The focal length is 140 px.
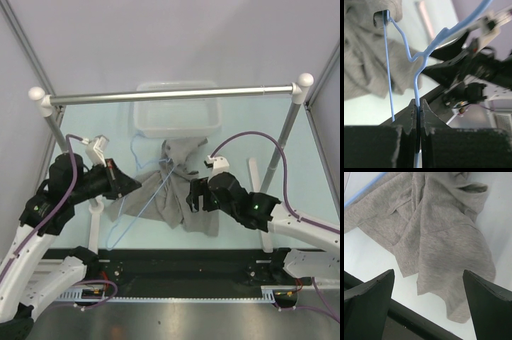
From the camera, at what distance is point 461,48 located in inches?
13.76

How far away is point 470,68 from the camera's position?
27.9cm

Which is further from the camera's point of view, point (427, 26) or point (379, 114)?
point (427, 26)

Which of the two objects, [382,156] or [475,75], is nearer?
[382,156]

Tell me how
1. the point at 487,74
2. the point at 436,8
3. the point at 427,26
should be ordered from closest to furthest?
the point at 487,74
the point at 427,26
the point at 436,8

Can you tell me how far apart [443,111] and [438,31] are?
1.210 ft

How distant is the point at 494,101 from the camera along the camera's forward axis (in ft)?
2.893

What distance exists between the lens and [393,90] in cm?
44.0

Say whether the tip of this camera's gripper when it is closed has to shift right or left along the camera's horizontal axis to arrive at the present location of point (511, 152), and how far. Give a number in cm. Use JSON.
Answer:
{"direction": "right", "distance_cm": 2.9}

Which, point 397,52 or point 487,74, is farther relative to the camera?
point 397,52

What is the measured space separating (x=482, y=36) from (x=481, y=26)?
1.7 centimetres

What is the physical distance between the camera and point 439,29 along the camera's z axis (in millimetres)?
655

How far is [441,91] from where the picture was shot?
1.996 feet

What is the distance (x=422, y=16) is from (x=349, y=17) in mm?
307

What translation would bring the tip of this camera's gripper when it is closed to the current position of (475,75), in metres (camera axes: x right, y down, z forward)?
(0.115, -0.038, 0.157)

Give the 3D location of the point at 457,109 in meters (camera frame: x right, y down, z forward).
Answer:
(0.143, 0.122, 0.663)

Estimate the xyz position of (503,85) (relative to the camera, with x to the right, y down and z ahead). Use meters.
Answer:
(0.169, 0.004, 0.312)

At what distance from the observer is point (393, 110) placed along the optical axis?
17.05 inches

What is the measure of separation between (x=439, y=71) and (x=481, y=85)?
12.18 inches

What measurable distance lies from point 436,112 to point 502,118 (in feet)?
1.884

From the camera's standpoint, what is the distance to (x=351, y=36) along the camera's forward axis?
13.57 inches

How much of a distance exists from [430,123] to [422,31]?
21.63 inches

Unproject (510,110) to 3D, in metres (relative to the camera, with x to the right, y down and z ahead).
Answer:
(0.487, 0.155, 0.833)

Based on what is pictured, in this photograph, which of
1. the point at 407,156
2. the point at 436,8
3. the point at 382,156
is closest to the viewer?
the point at 382,156

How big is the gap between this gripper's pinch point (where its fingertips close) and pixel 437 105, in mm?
435

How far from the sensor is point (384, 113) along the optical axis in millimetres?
410

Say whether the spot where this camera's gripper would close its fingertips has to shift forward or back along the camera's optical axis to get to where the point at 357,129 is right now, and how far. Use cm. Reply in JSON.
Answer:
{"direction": "back", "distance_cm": 11.6}
